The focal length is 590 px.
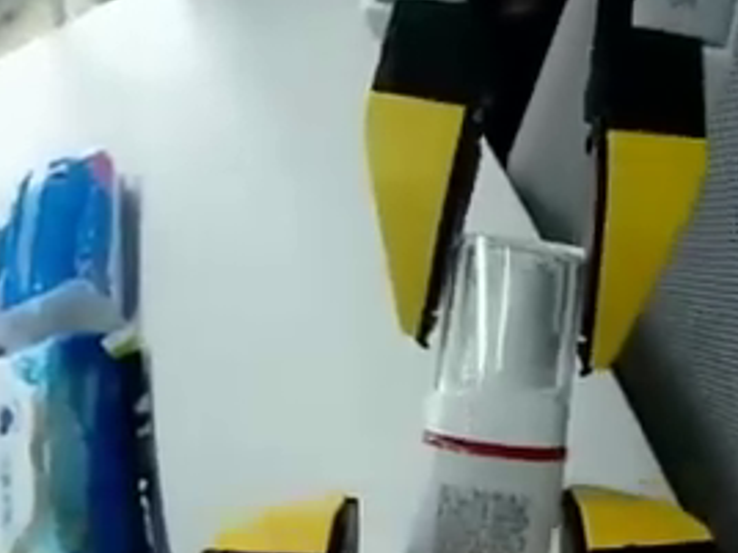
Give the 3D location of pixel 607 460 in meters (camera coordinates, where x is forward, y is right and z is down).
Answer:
(0.241, 0.106, 0.086)

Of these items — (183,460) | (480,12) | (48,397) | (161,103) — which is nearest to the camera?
(480,12)

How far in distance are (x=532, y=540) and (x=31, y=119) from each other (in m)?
0.64

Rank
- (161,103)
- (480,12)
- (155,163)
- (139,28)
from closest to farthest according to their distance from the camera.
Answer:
(480,12)
(155,163)
(161,103)
(139,28)

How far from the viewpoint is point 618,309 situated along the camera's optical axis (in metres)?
0.10

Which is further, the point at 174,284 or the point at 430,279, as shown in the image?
the point at 174,284

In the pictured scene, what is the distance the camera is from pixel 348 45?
1.534ft

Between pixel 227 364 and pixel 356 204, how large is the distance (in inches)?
4.97

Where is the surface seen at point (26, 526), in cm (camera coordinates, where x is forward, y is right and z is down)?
(21.7, -16.1, 11.6)

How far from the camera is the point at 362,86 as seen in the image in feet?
1.41

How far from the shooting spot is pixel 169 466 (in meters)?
0.29

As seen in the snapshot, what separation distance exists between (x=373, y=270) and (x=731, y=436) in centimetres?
20.9

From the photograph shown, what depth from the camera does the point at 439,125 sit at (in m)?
0.11

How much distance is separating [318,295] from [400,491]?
122 millimetres

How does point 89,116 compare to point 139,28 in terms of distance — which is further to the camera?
point 139,28

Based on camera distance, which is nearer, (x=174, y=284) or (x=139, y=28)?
(x=174, y=284)

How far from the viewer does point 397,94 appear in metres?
0.11

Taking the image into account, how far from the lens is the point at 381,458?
270 mm

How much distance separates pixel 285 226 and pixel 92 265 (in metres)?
0.13

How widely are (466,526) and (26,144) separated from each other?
59.4 centimetres

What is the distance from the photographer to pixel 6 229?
351 millimetres

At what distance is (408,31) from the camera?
0.368 ft

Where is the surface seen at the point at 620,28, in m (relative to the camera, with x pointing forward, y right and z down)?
(0.102, 0.050, -0.050)
